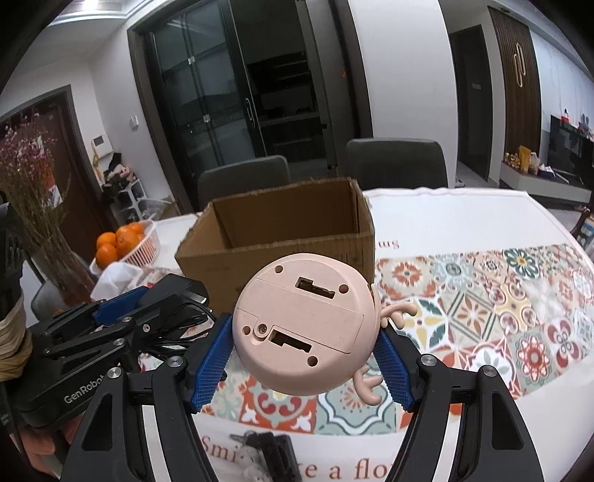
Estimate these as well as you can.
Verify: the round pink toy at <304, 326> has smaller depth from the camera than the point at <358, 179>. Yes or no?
Yes.
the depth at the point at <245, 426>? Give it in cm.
Roughly 21 cm.
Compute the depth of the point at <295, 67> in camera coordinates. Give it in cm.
Roughly 242 cm.
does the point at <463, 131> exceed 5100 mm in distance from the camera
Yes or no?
No.
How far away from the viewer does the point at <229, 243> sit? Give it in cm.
Roughly 40 cm.
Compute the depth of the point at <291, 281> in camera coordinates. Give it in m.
Roughly 0.10 m.
